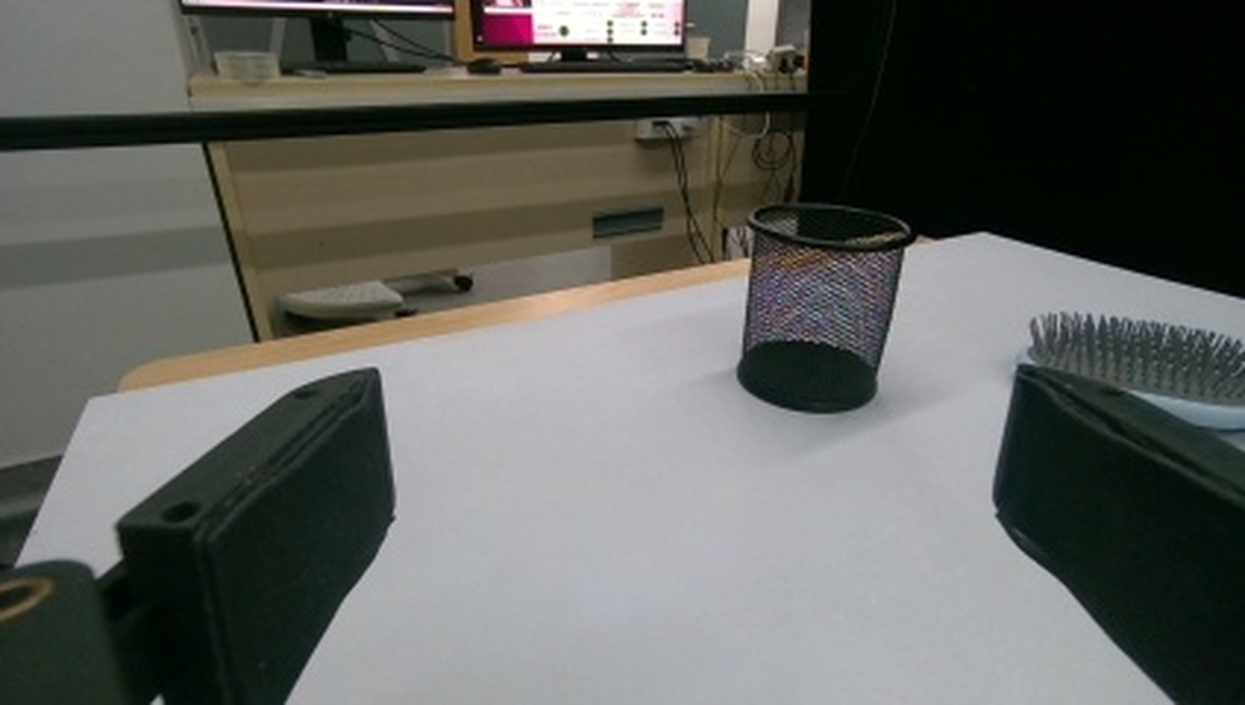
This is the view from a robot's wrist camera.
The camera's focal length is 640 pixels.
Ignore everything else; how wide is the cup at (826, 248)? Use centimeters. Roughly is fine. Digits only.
8
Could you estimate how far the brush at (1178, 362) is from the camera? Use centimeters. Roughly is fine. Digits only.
37
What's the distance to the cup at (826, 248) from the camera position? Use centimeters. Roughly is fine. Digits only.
31
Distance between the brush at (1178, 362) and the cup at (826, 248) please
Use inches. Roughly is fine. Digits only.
10
